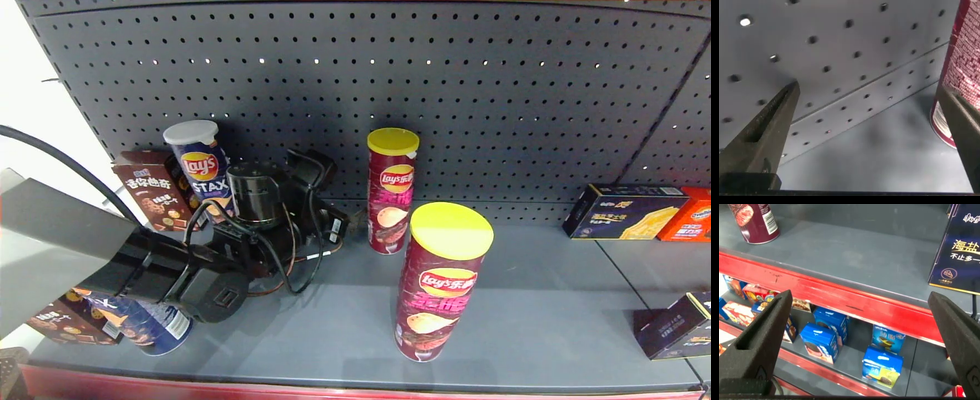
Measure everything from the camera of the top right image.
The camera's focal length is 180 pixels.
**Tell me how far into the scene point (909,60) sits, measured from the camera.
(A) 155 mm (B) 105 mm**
A

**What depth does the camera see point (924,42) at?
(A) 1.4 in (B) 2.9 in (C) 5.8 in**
C

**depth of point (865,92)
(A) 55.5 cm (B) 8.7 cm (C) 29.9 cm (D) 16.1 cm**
D

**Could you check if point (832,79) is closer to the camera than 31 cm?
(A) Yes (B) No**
A

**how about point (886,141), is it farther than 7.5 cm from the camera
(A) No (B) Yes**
B

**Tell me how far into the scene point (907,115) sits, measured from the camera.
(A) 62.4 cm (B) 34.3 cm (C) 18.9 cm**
C

